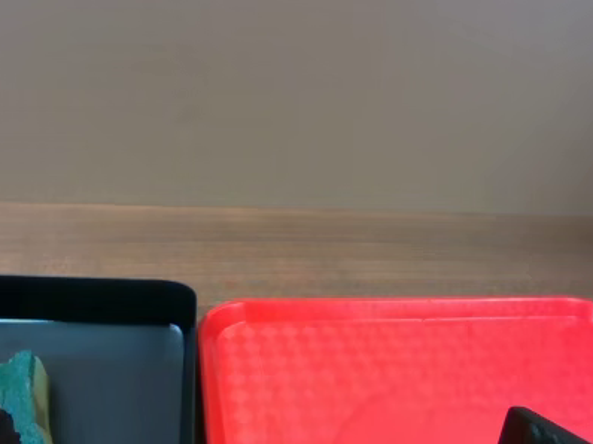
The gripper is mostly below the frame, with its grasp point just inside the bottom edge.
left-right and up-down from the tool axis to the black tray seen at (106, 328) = 120 millimetres to the left, then 142 millimetres down.
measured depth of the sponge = 284 millimetres.
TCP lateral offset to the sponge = 146 millimetres to the left.
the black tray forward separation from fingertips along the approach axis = 248 millimetres.
